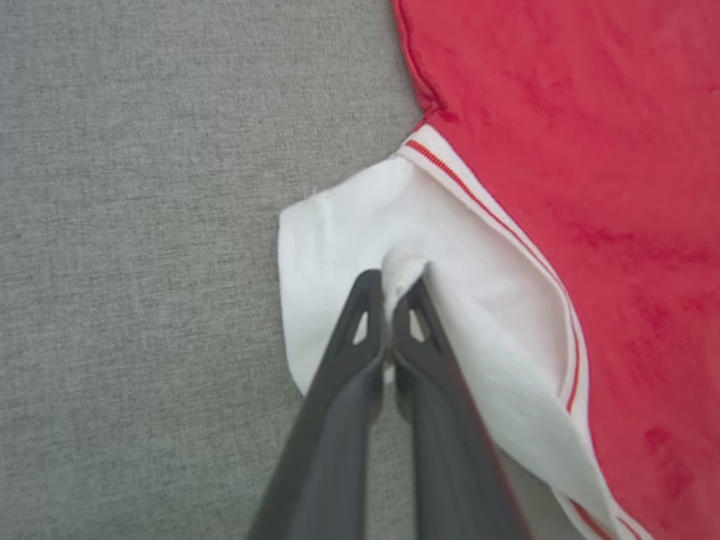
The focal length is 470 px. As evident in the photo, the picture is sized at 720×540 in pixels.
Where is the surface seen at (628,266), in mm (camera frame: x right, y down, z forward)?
(108, -1, 183)

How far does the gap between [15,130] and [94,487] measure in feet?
0.384

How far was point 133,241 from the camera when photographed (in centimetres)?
15.0

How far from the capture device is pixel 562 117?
190mm

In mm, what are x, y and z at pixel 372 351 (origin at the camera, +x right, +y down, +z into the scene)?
(2, 14, 79)

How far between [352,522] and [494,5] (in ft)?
0.693

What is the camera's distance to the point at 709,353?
0.177 metres

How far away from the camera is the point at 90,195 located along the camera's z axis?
0.493 ft

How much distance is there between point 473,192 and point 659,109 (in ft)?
0.370

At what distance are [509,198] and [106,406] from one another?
155 millimetres

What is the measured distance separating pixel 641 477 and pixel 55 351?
0.202m

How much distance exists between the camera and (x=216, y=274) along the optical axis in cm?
15.4

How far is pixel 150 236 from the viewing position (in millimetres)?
152

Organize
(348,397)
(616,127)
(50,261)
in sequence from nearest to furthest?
(348,397) < (50,261) < (616,127)

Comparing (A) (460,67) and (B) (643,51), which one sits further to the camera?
(B) (643,51)

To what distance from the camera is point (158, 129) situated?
159mm

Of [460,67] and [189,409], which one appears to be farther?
[460,67]

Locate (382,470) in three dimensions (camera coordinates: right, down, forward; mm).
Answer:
(7, 67, 155)

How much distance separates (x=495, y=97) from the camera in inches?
7.34

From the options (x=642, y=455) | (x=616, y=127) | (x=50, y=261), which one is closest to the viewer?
(x=50, y=261)

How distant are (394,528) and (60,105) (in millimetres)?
182

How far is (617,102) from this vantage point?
199 mm

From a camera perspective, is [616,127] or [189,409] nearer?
[189,409]
